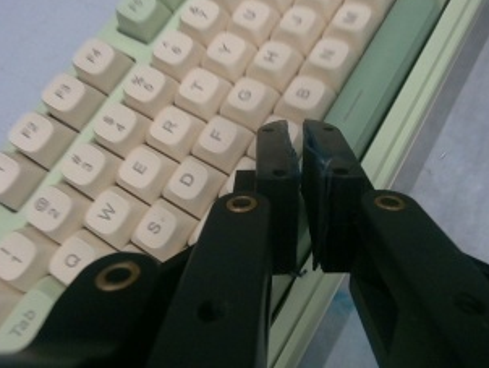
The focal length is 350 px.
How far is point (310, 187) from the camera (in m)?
0.09
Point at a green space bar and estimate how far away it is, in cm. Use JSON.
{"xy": [357, 112], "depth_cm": 12.1}
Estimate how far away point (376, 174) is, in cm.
12.0
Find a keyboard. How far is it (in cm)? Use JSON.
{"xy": [217, 55], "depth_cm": 13.8}
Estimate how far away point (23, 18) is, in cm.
22.1
